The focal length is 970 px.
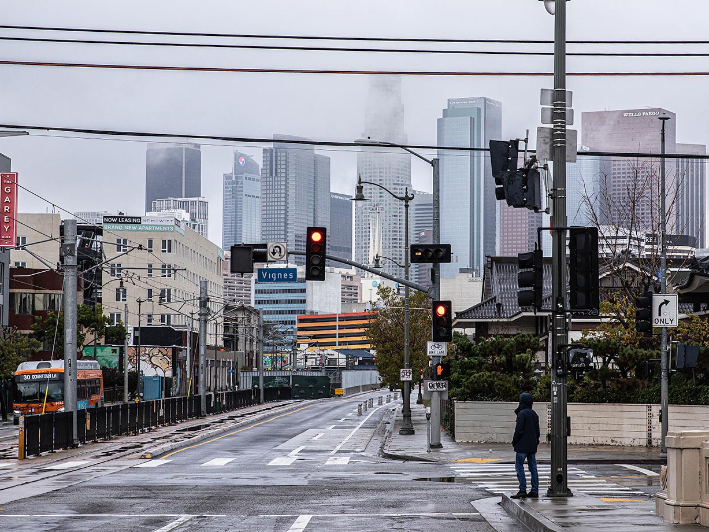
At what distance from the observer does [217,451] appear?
34365mm

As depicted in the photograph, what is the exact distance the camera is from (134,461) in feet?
98.5

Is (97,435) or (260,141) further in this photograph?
(97,435)

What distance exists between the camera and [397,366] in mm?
64973

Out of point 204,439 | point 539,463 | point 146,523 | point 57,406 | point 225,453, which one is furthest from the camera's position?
point 57,406

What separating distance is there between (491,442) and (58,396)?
2680 centimetres

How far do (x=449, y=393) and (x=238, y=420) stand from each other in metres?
17.5

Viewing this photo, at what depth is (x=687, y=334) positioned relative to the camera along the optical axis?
39.3 metres

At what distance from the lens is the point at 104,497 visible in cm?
2002

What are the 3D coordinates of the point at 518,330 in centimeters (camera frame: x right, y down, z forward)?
(1002, 395, 5921)

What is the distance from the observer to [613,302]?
39.1m

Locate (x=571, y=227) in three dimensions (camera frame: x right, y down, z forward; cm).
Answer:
(398, -71, 1774)

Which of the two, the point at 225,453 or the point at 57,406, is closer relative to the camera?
the point at 225,453

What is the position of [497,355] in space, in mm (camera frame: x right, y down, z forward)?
(5745, 3602, 38754)

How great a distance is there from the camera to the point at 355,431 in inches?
1878

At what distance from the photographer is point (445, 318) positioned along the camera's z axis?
99.7ft

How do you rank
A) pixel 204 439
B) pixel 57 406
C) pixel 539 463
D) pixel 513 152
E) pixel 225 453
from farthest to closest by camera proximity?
pixel 57 406, pixel 204 439, pixel 225 453, pixel 539 463, pixel 513 152

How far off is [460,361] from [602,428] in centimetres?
881

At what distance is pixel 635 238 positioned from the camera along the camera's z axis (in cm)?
4496

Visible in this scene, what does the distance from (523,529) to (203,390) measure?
159 feet

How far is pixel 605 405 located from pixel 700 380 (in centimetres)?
347

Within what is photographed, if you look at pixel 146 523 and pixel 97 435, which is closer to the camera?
pixel 146 523

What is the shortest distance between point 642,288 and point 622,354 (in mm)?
7701
